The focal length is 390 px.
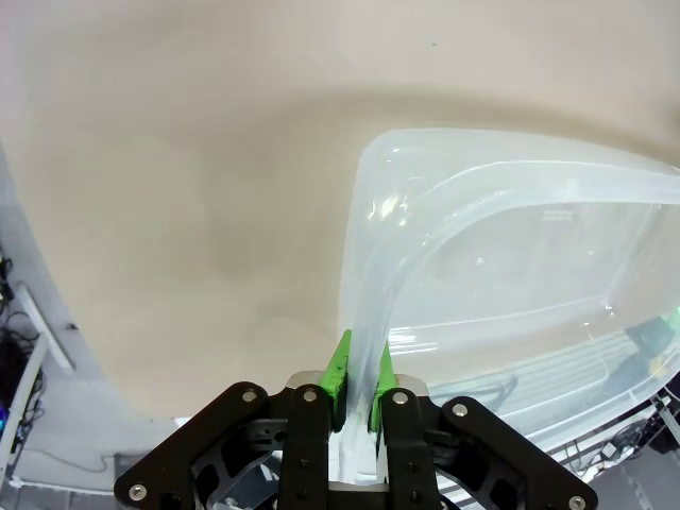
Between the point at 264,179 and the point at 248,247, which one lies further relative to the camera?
the point at 248,247

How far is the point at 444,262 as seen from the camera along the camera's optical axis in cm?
23.8

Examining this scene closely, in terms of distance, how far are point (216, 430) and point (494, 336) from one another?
252 mm

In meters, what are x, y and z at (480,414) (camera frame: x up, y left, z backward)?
(-0.046, -0.042, -0.104)

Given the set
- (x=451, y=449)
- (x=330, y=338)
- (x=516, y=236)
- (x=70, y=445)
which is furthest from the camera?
(x=70, y=445)

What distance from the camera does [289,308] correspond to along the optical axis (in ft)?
0.806

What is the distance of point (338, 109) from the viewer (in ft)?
0.587

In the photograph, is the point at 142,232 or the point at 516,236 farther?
the point at 516,236

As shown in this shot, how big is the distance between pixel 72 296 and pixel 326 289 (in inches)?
6.71

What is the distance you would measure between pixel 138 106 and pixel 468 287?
0.228 metres

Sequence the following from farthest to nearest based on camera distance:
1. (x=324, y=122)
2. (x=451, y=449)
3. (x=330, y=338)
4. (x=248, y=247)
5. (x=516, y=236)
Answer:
(x=330, y=338) > (x=516, y=236) > (x=248, y=247) > (x=324, y=122) > (x=451, y=449)

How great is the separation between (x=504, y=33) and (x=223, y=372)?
0.942 ft

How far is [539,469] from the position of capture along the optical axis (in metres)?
0.080

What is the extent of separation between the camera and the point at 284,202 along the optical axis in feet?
0.666

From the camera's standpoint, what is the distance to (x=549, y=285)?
27.5cm

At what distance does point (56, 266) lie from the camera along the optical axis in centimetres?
19.6

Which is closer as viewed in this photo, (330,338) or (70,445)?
(330,338)

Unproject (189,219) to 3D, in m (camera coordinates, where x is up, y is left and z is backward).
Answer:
(0.022, 0.082, -0.198)

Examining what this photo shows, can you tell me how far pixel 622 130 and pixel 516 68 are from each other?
0.352 feet

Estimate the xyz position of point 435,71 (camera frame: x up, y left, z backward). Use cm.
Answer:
(9.5, -4.8, -17.4)

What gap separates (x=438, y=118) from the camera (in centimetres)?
19.0

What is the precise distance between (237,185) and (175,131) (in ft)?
0.141

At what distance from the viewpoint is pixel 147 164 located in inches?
6.91
